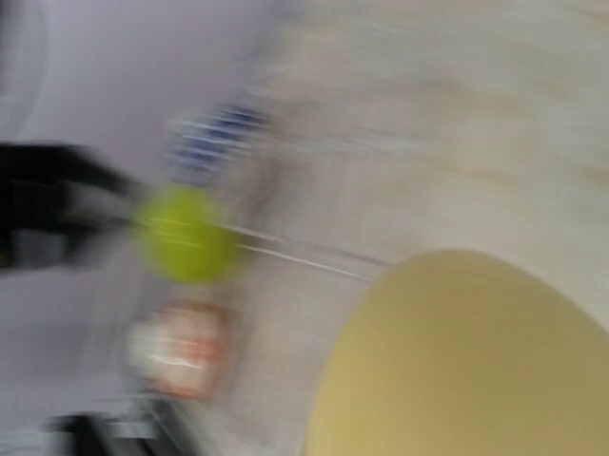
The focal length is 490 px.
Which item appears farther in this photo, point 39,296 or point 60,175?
point 39,296

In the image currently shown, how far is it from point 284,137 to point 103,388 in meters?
0.461

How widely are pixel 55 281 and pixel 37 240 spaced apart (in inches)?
16.97

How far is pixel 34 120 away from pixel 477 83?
506 millimetres

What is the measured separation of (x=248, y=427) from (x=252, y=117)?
313 mm

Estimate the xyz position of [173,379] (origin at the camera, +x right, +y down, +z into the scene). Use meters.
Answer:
(-0.130, 0.156, 0.481)

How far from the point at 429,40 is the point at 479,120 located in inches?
4.47

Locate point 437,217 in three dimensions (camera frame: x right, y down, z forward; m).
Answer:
(0.102, -0.008, 0.355)

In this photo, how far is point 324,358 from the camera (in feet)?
1.336

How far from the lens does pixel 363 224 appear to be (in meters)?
0.417

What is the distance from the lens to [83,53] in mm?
557

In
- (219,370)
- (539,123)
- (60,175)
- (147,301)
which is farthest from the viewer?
(147,301)

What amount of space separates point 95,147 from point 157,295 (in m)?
0.231

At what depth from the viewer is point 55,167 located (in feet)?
0.743

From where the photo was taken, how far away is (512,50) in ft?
1.104

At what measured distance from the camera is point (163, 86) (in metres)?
0.622

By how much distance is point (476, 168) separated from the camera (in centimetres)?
33.7

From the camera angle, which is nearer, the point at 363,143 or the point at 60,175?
the point at 60,175

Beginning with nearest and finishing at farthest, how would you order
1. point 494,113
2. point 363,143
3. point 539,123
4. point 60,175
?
point 60,175 < point 539,123 < point 494,113 < point 363,143

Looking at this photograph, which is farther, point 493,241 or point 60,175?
point 493,241

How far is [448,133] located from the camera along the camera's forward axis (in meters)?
0.368

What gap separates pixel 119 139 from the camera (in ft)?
2.007

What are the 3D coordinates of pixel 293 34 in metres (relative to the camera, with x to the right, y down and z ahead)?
(-0.009, -0.263, 0.631)
